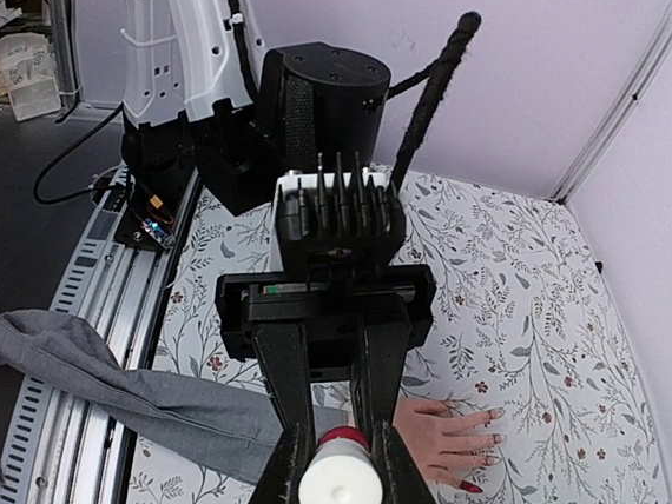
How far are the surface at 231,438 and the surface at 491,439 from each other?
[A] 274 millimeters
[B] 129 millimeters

A

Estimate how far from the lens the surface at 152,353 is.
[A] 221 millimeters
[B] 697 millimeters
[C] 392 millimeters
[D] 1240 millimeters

C

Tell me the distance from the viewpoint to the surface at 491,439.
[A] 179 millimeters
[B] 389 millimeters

B

